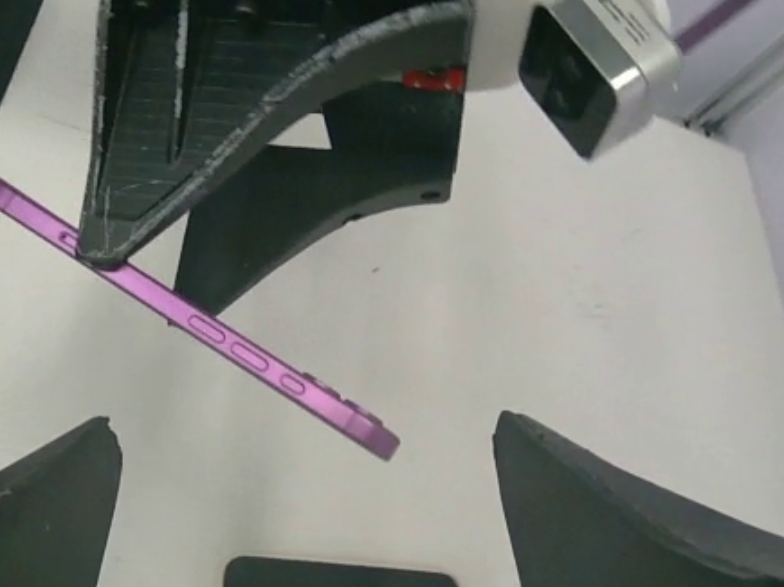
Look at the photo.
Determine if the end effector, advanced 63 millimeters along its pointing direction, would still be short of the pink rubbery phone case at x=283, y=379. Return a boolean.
False
